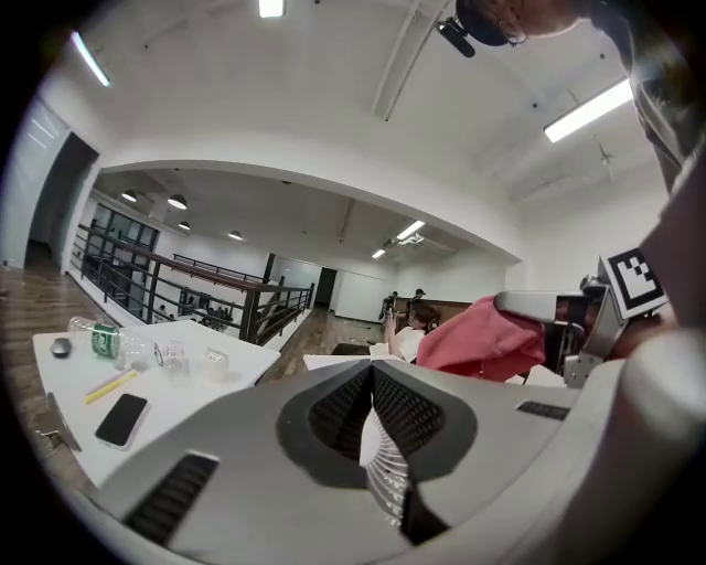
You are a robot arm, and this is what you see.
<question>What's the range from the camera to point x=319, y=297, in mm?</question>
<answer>About 5630mm.</answer>
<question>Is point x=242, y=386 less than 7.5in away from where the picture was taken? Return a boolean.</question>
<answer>false</answer>
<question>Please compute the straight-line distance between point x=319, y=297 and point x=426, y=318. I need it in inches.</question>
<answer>Roughly 189.6in.</answer>
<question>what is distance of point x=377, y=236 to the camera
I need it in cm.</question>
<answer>About 541.4cm.</answer>
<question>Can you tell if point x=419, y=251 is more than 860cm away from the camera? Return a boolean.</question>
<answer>false</answer>
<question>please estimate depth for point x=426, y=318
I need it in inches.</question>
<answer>53.4in.</answer>
